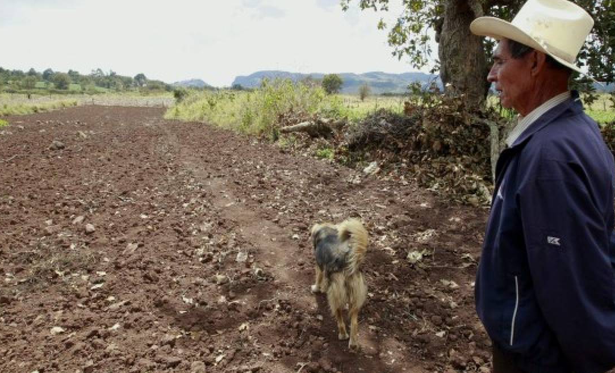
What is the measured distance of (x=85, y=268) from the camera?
4383mm

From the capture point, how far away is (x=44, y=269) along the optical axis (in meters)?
4.27

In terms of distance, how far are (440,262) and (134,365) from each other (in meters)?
3.14

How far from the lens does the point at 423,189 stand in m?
6.57

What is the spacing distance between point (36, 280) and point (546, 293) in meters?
4.64

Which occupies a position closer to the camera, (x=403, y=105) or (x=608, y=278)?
(x=608, y=278)

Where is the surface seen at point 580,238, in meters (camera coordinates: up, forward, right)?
(-0.17, 1.26, 0.88)

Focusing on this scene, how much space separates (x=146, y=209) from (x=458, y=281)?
189 inches

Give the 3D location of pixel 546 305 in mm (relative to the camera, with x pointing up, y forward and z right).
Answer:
(-408, 1329, 816)

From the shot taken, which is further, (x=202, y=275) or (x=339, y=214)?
(x=339, y=214)

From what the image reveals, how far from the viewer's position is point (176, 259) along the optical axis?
461cm

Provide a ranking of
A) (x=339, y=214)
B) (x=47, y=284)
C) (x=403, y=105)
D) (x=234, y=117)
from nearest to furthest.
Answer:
(x=47, y=284) < (x=339, y=214) < (x=403, y=105) < (x=234, y=117)

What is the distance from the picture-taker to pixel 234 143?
1279 cm

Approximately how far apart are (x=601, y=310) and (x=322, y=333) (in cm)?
231

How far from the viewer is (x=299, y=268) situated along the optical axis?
170 inches

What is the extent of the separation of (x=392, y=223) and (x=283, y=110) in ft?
30.6

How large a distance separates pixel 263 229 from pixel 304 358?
2.58m

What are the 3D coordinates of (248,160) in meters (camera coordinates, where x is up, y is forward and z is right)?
(0.64, 9.73, -1.48)

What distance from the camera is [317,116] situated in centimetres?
1178

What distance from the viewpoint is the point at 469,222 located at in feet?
17.1

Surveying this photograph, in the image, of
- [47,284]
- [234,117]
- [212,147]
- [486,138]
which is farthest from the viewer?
[234,117]

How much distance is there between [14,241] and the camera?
16.3 feet

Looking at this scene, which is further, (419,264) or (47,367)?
(419,264)
